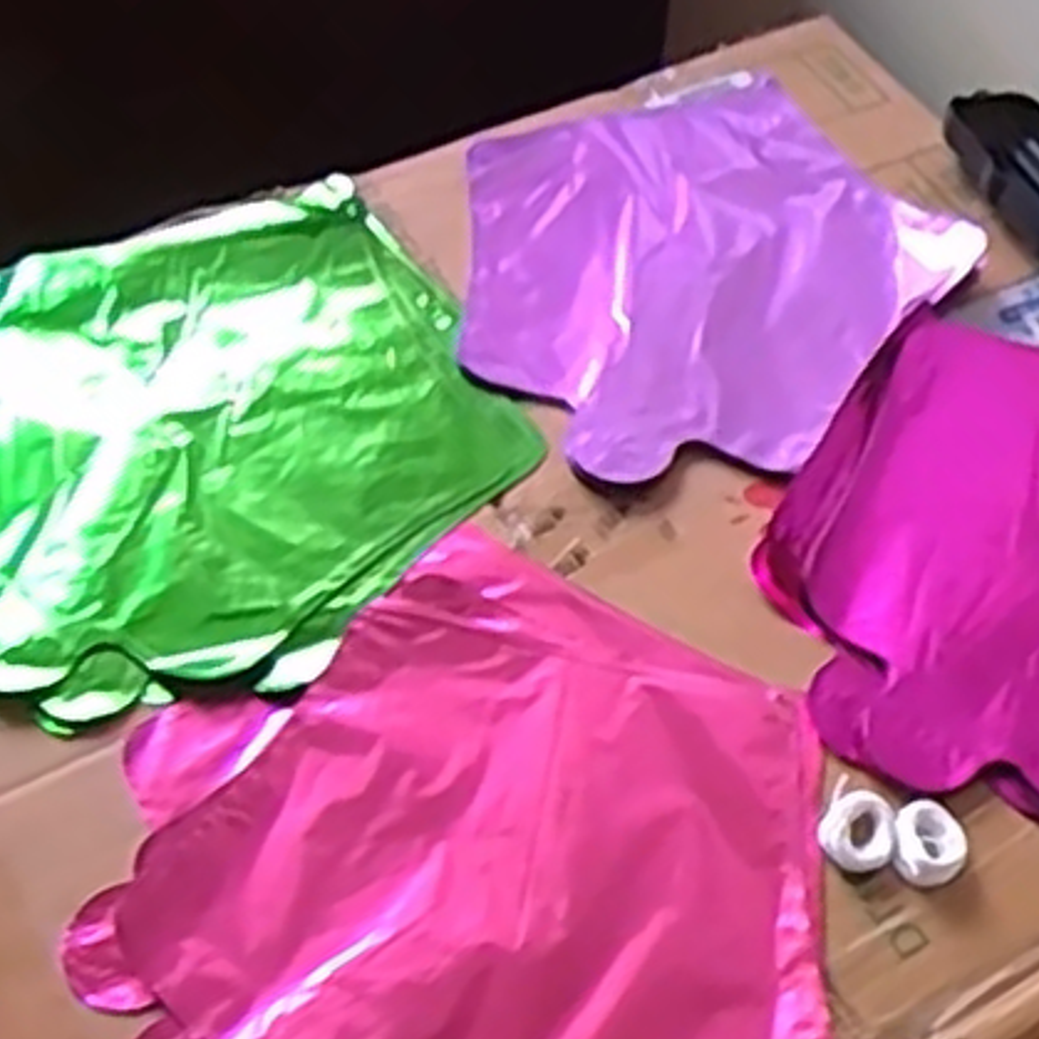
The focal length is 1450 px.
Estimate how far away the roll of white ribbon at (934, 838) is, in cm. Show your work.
Edges: (926, 798), (926, 888)
Physical size ≈ 3.2 cm
Size in pixels = 888 − 798 = 90 px
Distance = focal length × physical size ÷ size in pixels = 1450 × 3.2 ÷ 90 = 51.6 cm
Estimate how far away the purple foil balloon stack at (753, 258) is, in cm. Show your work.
Edges: (470, 254), (985, 254)
Physical size ≈ 23.3 cm
Size in pixels = 985 − 470 = 515 px
Distance = focal length × physical size ÷ size in pixels = 1450 × 23.3 ÷ 515 = 65.6 cm
